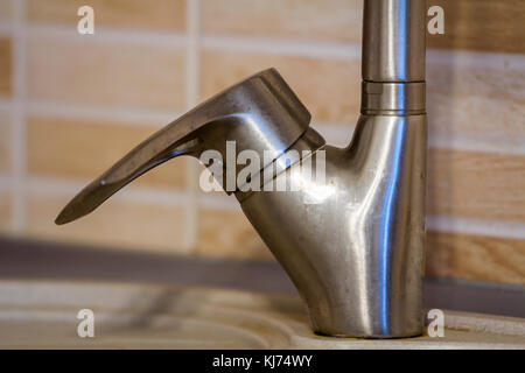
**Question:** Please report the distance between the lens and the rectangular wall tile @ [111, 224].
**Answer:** Roughly 803 mm.

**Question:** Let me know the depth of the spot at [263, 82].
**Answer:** The spot at [263, 82] sits about 622 mm away.

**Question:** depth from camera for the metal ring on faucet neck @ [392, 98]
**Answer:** The camera is 621 mm from the metal ring on faucet neck @ [392, 98].

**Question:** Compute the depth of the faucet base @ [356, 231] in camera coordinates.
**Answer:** Close to 619 mm.

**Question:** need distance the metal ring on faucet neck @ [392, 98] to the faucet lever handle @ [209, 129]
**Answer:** Estimated: 85 mm.

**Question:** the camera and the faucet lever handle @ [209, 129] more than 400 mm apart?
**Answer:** Yes

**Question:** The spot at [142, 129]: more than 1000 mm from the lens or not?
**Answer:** No

